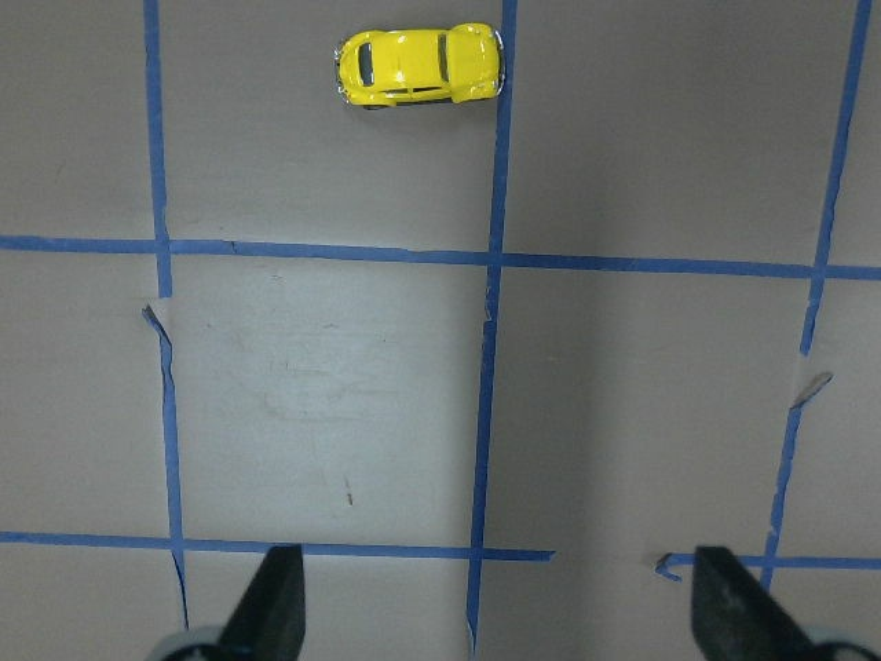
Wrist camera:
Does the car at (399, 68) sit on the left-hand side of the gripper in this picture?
yep
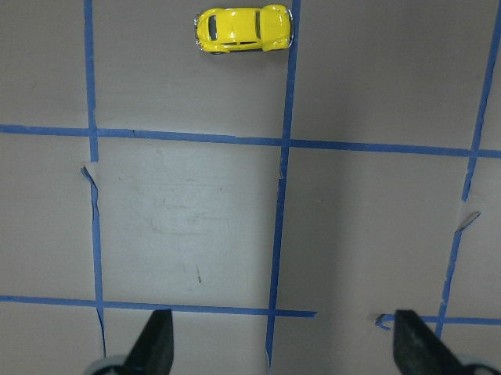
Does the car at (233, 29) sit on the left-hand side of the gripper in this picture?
yep
